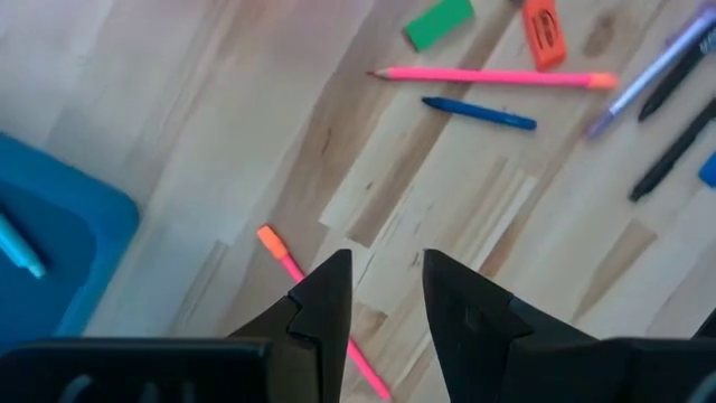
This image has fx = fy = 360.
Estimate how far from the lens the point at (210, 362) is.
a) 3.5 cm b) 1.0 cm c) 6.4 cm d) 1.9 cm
a)
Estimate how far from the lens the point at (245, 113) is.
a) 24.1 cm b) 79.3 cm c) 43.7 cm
a)
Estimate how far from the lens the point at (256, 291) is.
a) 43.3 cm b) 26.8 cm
b)
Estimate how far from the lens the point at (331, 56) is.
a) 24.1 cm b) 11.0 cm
a)
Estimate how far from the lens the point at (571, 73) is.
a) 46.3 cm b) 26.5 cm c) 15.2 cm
b)
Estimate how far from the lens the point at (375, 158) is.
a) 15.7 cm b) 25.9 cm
b)
